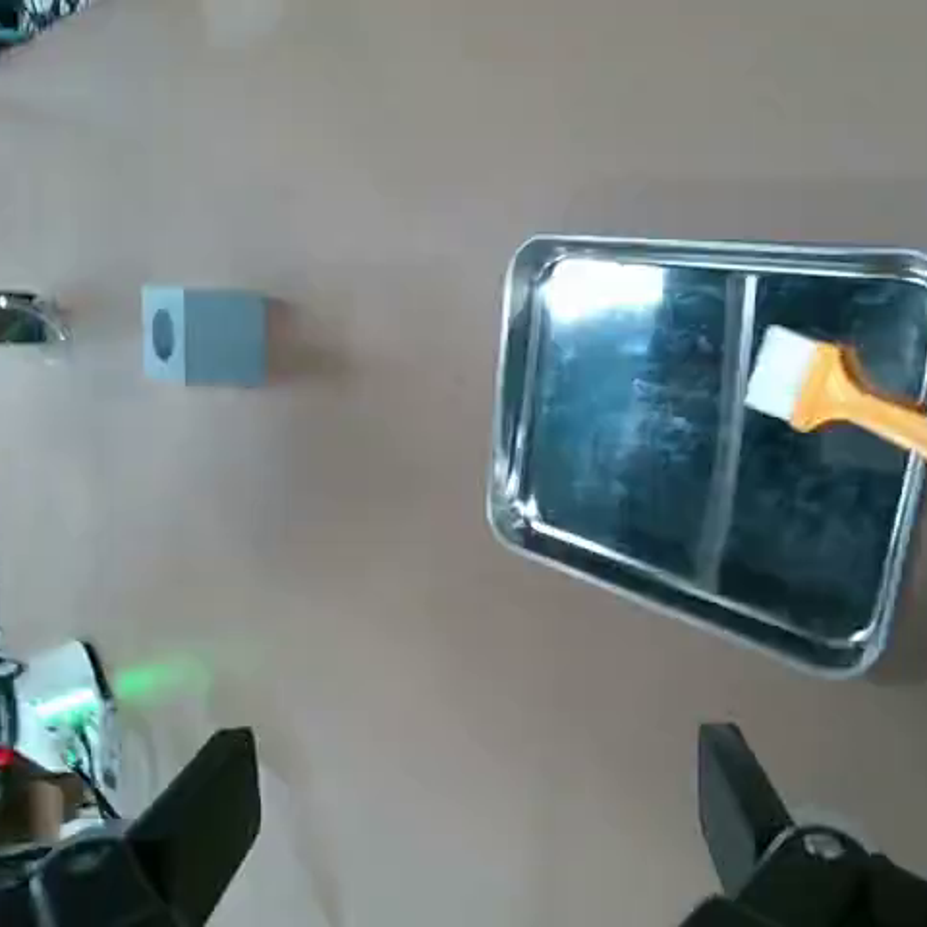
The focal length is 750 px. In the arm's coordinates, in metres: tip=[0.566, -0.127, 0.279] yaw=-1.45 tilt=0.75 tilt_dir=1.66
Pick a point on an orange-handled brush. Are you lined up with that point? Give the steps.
Orange-handled brush: pixel (808, 385)
Spot straight below the gripper: (896, 539)
Error right in the image ≈ -0.043 m
Error up in the image ≈ 0.074 m
Image right, in the arm's axes = (cos(yaw), sin(yaw)) = (cos(-1.45), sin(-1.45)) = (0.121, -0.993)
Image up, in the arm's axes = (-sin(yaw), cos(yaw)) = (0.993, 0.121)
Move = error right × image right + error up × image up = -0.043 × (0.121, -0.993) + 0.074 × (0.993, 0.121) = (0.068, 0.052) m
Goal = tip + move = (0.566, -0.127) + (0.068, 0.052) = (0.634, -0.075) m
Length of the move = √(0.068² + 0.052²) = 0.086 m
Lined up (within 0.02 m)? 0.086 ≥ 0.02, so no
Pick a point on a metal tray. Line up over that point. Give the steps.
Metal tray: pixel (636, 477)
Spot straight below the gripper: (896, 539)
Error right in the image ≈ -0.151 m
Error up in the image ≈ 0.018 m
Image right, in the arm's axes = (cos(yaw), sin(yaw)) = (cos(-1.45), sin(-1.45)) = (0.121, -0.993)
Image up, in the arm's axes = (-sin(yaw), cos(yaw)) = (0.993, 0.121)
Move = error right × image right + error up × image up = -0.151 × (0.121, -0.993) + 0.018 × (0.993, 0.121) = (0.000, 0.152) m
Goal = tip + move = (0.566, -0.127) + (0.000, 0.152) = (0.566, 0.025) m
Length of the move = √(0.000² + 0.152²) = 0.152 m
Lined up before moving (within 0.02 m)? 0.152 ≥ 0.02, so no
